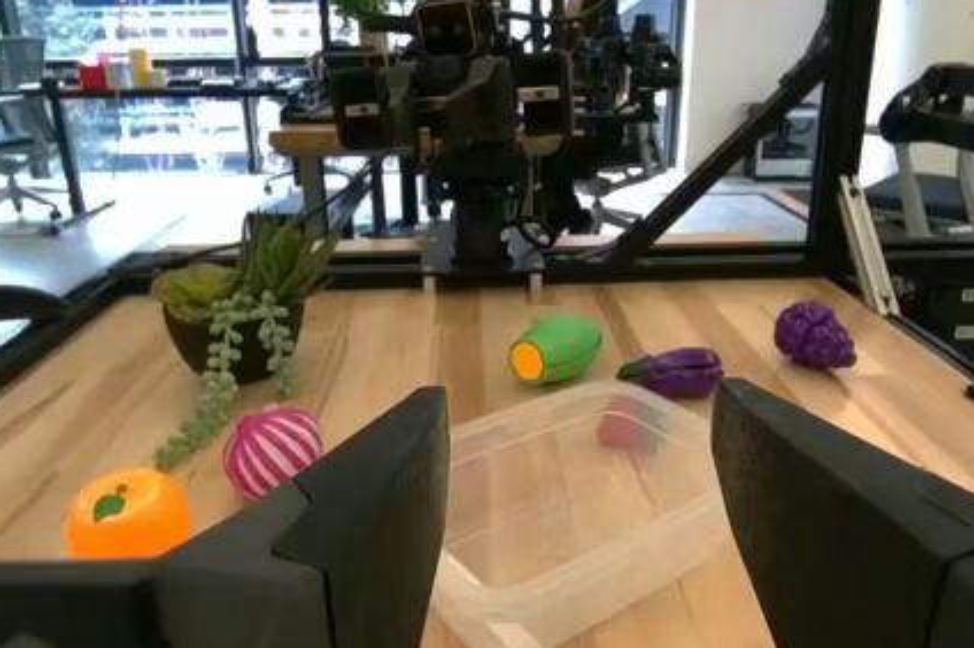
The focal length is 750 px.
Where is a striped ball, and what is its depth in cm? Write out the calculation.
Location: (274, 449)
Opposite edges: (228, 472), (311, 419)
Apparent span = √((311 − 228)² + (472 − 419)²) = 98 px
Actual span ≈ 5.1 cm
Depth = focal length × actual span ÷ apparent span = 750 × 5.1 ÷ 98 = 39.0 cm
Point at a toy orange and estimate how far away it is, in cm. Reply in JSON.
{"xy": [129, 520], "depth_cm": 33.6}
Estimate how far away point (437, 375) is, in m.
0.567
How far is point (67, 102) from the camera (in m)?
4.005
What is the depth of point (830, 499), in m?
0.073
